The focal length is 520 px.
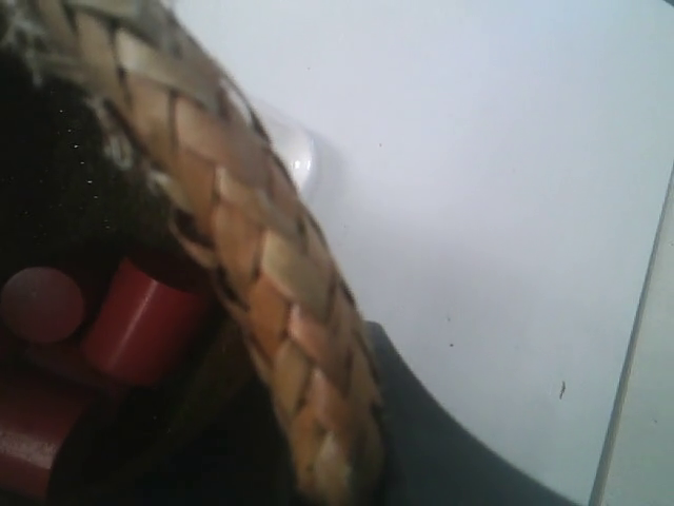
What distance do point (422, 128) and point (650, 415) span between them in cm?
29.9

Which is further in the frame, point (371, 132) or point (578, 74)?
point (578, 74)

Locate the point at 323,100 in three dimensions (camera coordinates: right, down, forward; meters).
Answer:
(-0.009, -0.096, 0.380)

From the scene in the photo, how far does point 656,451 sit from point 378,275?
276 millimetres

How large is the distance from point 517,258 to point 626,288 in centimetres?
10.4

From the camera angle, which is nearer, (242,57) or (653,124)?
(242,57)

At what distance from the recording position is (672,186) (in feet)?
1.514

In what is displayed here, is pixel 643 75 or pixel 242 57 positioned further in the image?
pixel 643 75

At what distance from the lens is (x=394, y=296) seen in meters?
0.379

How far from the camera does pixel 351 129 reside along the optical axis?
38.4 centimetres

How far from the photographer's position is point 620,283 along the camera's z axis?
0.435m

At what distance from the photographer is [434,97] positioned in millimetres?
406

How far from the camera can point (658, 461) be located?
0.423 m

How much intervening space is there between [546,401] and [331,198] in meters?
0.228

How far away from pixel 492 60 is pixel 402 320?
0.224 metres

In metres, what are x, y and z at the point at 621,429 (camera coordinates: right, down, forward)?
(0.228, 0.158, 0.418)

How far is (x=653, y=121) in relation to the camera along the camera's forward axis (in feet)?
1.523

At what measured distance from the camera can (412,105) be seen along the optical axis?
15.75 inches

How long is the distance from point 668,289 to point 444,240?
8.28 inches

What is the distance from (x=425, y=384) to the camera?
378 mm

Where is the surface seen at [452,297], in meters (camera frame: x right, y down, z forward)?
(0.088, 0.050, 0.391)
